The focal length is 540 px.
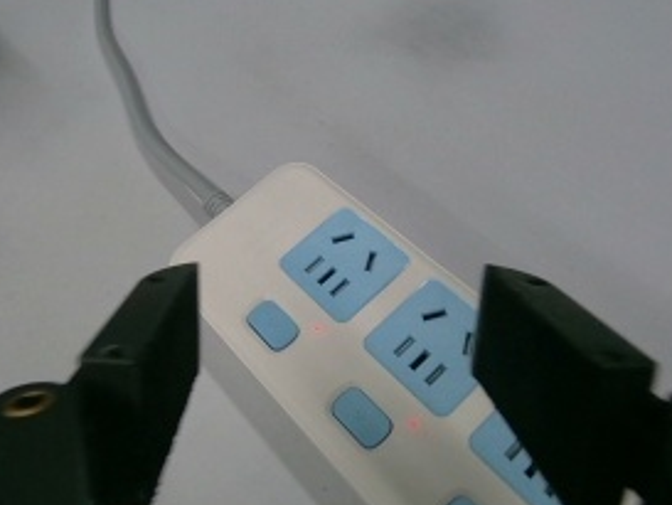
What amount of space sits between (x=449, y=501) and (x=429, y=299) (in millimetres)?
60

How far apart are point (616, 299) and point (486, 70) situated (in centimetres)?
12.5

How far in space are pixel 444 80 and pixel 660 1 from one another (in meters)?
0.111

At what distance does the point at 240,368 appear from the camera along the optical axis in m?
0.201

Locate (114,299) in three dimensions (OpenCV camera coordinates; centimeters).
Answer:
(-9.5, 2.0, 22.1)

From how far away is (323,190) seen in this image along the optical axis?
0.665 ft

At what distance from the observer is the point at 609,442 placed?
0.239 ft

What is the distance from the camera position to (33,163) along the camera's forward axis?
0.266 meters

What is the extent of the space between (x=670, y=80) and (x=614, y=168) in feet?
0.185

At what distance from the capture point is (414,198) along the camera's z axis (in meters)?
0.232

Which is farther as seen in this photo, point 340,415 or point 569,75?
point 569,75

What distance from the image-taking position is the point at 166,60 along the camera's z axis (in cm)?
29.6

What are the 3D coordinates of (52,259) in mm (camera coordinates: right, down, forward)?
(-131, 3, 235)

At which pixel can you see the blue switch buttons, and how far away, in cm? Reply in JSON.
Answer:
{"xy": [274, 326], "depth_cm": 17.7}

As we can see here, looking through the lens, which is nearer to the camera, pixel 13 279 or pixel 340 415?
pixel 340 415

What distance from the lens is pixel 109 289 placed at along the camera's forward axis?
0.735 feet

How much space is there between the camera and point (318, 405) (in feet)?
0.535

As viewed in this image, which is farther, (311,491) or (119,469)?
(311,491)
